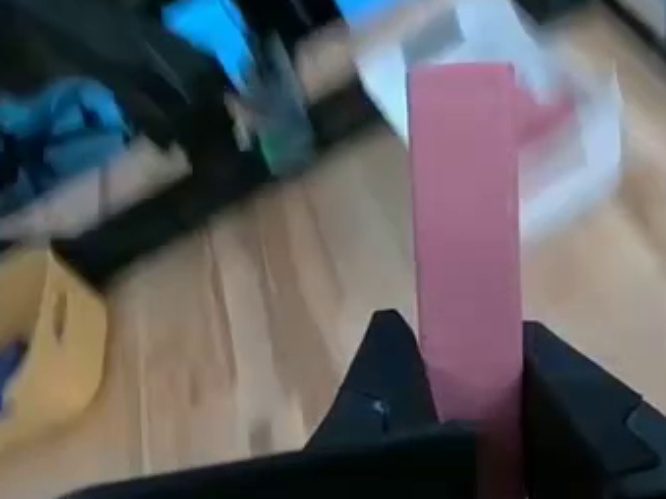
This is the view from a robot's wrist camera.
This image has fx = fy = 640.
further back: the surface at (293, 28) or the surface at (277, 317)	surface at (293, 28)
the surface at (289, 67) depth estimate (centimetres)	68.7
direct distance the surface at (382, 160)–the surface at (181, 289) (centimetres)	21.2
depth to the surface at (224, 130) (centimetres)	60.4
